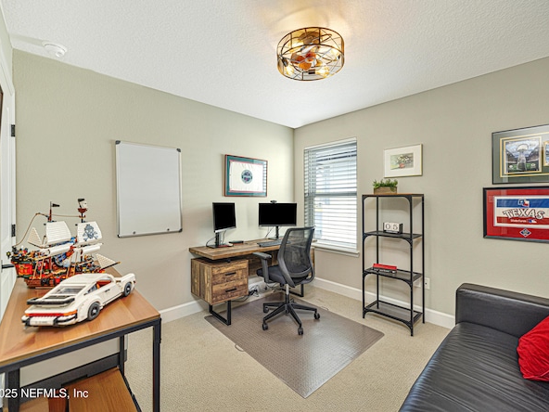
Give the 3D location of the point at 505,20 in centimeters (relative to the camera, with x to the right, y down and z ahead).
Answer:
(149, -119, 170)

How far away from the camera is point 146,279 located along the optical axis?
9.05ft

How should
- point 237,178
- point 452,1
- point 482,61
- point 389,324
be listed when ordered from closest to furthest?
1. point 452,1
2. point 482,61
3. point 389,324
4. point 237,178

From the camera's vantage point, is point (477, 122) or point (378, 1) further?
point (477, 122)

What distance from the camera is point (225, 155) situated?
11.1 ft

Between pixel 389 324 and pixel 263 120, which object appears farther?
pixel 263 120

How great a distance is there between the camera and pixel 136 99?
2.70 meters

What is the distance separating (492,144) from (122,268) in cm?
364

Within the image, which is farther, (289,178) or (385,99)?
(289,178)

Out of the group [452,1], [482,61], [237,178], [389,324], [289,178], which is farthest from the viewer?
[289,178]

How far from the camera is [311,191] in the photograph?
13.6 ft

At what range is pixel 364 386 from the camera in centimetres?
188

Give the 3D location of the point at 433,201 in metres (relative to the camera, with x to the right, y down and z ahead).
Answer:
(1.68, -0.04, 2.79)

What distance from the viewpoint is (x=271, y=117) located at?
3.69 metres

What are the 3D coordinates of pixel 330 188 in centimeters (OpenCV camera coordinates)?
(82, -25, 386)

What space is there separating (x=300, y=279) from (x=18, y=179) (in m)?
2.55

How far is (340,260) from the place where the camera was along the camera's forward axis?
144 inches

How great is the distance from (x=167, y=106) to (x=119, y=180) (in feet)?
3.10

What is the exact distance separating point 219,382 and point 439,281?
2320mm

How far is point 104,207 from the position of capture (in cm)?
252

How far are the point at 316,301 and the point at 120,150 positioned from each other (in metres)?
2.80

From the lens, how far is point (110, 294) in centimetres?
117

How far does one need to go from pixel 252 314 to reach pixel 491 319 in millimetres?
2203
